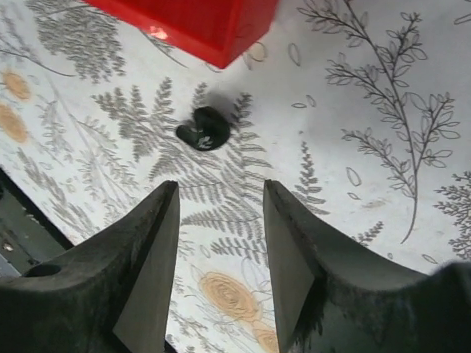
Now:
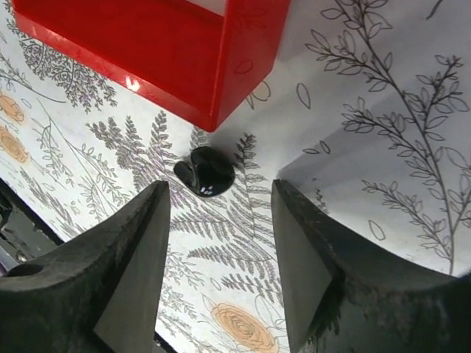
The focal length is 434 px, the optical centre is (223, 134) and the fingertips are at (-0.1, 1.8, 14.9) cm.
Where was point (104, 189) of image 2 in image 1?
[103, 162]
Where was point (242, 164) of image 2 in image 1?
[237, 123]
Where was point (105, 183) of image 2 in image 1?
[105, 156]
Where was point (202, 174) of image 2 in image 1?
[204, 127]
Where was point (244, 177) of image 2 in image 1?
[239, 136]
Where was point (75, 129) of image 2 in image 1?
[80, 102]
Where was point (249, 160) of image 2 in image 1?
[244, 119]
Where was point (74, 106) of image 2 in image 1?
[82, 79]
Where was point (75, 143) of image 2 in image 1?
[79, 116]
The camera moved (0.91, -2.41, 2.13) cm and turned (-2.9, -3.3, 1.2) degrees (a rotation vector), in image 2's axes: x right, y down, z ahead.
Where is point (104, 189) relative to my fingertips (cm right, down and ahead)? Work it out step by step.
In image 1: (103, 162)
Lens distortion: small
With the camera's turn undone = (103, 162) rotated by (2.9, 3.3, -1.2) degrees = (130, 142)
Shift in y = 142 - 189 = -47 px
Pixels from centre = 142 - 134 = 8 px
Depth = (focal length * move down - pixels from centre * move ahead) / shift = (434 * (-2.41) - 8 * 2.13) / (-47) = (-1045.94 - 17.04) / (-47) = -1062.98 / (-47) = 22.6 cm
Right of the camera = (x - centre x) * depth / focal length = (104 - 223) * 22.6 / 434 = -6.2 cm
Down from the camera = (y - centre y) * depth / focal length = (189 - 134) * 22.6 / 434 = 2.9 cm
Offset = (right, down, depth) - fingertips = (-6.2, 2.9, 22.6) - (-0.1, 1.8, 14.9) = (-6.1, 1.1, 7.7) cm
Would closing now pinch that exact spot? no
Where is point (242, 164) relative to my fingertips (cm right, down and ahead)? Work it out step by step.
In image 1: (237, 123)
Lens distortion: small
With the camera's turn undone = (237, 123) rotated by (2.9, 3.3, -1.2) degrees = (262, 100)
Shift in y = 100 - 164 = -64 px
Pixels from centre = 100 - 134 = -34 px
Depth = (focal length * move down - pixels from centre * move ahead) / shift = (434 * (-2.41) - (-34) * 2.13) / (-64) = (-1045.94 - (-72.42)) / (-64) = -973.52 / (-64) = 15.2 cm
Right of the camera = (x - centre x) * depth / focal length = (242 - 223) * 15.2 / 434 = 0.7 cm
Down from the camera = (y - centre y) * depth / focal length = (164 - 134) * 15.2 / 434 = 1.1 cm
Offset = (right, down, depth) - fingertips = (0.7, 1.1, 15.2) - (-0.1, 1.8, 14.9) = (0.8, -0.7, 0.3) cm
Would closing now pinch that exact spot? maybe
